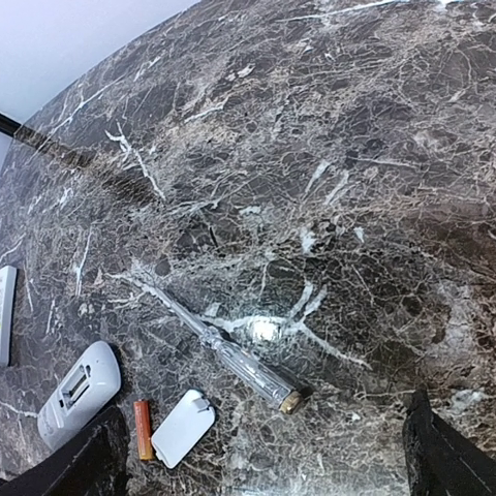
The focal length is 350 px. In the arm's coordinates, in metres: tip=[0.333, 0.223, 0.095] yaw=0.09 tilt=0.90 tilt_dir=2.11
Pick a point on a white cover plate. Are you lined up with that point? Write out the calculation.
White cover plate: pixel (183, 427)
Spot straight below the gripper: (346, 400)
Offset right in the picture: about -0.106 m
Offset up in the picture: about -0.023 m
Picture right, in the arm's axes = (cos(yaw), sin(yaw)) = (cos(0.09), sin(0.09)) = (0.996, 0.090)
Picture up, in the arm's axes = (-sin(yaw), cos(yaw)) = (-0.090, 0.996)
Move = offset right * picture right + offset up * picture up = -0.106 * (0.996, 0.090) + (-0.023) * (-0.090, 0.996) = (-0.104, -0.032) m
Goal = tip + move = (0.333, 0.223) + (-0.104, -0.032) = (0.229, 0.191) m
Length of the move = sqrt((-0.104)^2 + (-0.032)^2) = 0.109 m
Lined up (within 0.02 m)? 0.109 >= 0.02, so no
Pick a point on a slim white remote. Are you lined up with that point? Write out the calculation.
Slim white remote: pixel (2, 315)
Spot straight below the gripper: (346, 400)
Offset right in the picture: about -0.439 m
Offset up in the picture: about 0.060 m
Picture right, in the arm's axes = (cos(yaw), sin(yaw)) = (cos(0.09), sin(0.09)) = (0.996, 0.090)
Picture up, in the arm's axes = (-sin(yaw), cos(yaw)) = (-0.090, 0.996)
Move = offset right * picture right + offset up * picture up = -0.439 * (0.996, 0.090) + 0.060 * (-0.090, 0.996) = (-0.443, 0.020) m
Goal = tip + move = (0.333, 0.223) + (-0.443, 0.020) = (-0.110, 0.243) m
Length of the move = sqrt((-0.443)^2 + 0.020^2) = 0.443 m
Lined up (within 0.02 m)? 0.443 >= 0.02, so no
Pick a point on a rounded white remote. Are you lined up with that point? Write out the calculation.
Rounded white remote: pixel (78, 393)
Spot straight below the gripper: (346, 400)
Offset right in the picture: about -0.213 m
Offset up in the picture: about -0.011 m
Picture right, in the arm's axes = (cos(yaw), sin(yaw)) = (cos(0.09), sin(0.09)) = (0.996, 0.090)
Picture up, in the arm's axes = (-sin(yaw), cos(yaw)) = (-0.090, 0.996)
Move = offset right * picture right + offset up * picture up = -0.213 * (0.996, 0.090) + (-0.011) * (-0.090, 0.996) = (-0.211, -0.030) m
Goal = tip + move = (0.333, 0.223) + (-0.211, -0.030) = (0.122, 0.193) m
Length of the move = sqrt((-0.211)^2 + (-0.030)^2) = 0.213 m
Lined up (within 0.02 m)? 0.213 >= 0.02, so no
